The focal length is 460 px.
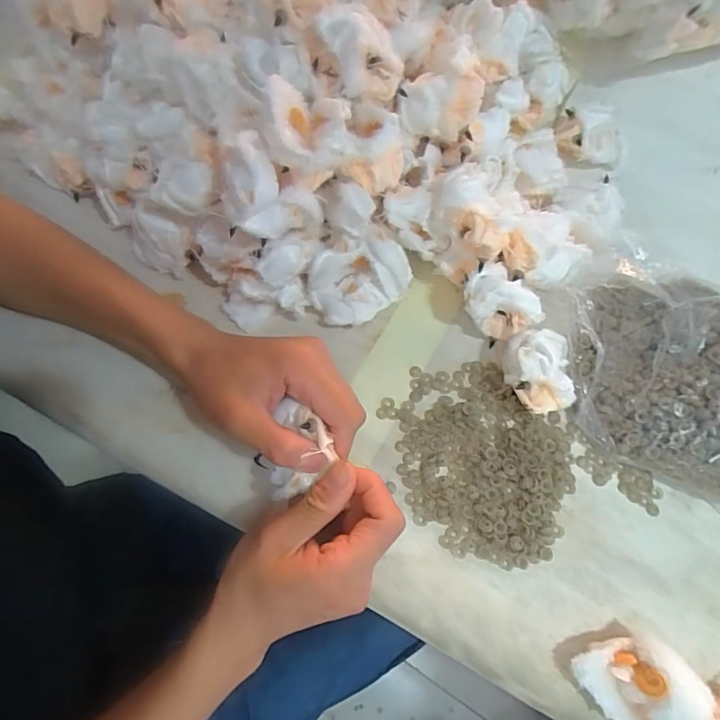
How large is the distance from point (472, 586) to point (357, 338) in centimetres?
19.6

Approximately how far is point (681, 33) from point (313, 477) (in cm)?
46.7

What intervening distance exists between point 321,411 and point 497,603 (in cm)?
17.9

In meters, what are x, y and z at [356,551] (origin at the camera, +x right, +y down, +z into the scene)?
(-0.002, 0.103, 0.245)

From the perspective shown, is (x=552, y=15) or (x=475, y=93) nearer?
(x=475, y=93)

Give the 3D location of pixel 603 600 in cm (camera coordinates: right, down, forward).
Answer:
(16.4, 16.2, 30.8)

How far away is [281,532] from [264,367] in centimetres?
9.6

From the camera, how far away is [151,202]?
0.353m

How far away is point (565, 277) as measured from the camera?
34.3 centimetres

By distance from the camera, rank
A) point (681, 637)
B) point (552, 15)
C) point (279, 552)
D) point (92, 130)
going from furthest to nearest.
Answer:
point (552, 15)
point (92, 130)
point (681, 637)
point (279, 552)

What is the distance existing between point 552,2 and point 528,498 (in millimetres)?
436

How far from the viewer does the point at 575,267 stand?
0.340 m

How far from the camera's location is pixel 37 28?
363 millimetres

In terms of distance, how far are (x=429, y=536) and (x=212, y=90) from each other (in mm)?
349

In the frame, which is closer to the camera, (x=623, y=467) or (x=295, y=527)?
(x=295, y=527)

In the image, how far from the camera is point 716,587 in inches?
12.20

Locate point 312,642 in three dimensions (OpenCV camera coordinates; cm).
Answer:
(-4.6, 27.1, 44.0)

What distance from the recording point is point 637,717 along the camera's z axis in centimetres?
27.2

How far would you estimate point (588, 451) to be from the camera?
1.111ft

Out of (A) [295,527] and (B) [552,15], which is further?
(B) [552,15]

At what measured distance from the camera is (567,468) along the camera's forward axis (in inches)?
13.11

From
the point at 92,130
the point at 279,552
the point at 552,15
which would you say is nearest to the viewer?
the point at 279,552

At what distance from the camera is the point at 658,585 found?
30.9cm
